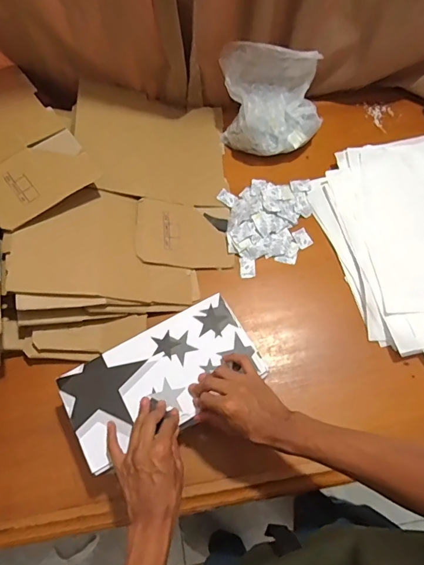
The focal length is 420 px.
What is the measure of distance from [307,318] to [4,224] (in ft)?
1.783

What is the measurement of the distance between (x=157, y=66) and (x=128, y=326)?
52.9cm

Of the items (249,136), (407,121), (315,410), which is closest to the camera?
(315,410)

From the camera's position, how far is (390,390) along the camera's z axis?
70.6 cm

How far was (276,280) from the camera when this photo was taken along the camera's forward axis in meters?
0.789

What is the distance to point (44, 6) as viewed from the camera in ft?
2.283

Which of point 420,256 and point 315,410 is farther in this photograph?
point 420,256

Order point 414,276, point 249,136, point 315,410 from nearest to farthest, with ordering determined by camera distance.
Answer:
point 315,410 → point 414,276 → point 249,136

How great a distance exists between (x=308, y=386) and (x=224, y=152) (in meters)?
0.518

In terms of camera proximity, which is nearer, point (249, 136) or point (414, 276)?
point (414, 276)

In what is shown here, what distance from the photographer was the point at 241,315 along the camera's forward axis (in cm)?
76.8

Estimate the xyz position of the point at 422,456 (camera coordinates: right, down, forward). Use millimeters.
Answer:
(211, 174, 417)

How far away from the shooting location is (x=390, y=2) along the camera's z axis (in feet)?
2.449

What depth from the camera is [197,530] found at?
1.293 m

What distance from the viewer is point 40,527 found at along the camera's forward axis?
0.638 metres

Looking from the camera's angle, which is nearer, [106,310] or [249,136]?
[106,310]

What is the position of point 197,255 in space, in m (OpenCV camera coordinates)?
(-0.029, -0.052, 0.793)

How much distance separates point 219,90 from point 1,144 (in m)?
0.465

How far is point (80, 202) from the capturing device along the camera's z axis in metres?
0.747

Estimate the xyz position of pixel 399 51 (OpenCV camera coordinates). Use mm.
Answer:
(369, -454, 817)

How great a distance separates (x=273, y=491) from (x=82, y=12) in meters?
0.841

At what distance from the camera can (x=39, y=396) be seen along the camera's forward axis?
70.2 cm

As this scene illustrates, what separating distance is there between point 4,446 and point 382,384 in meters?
0.634
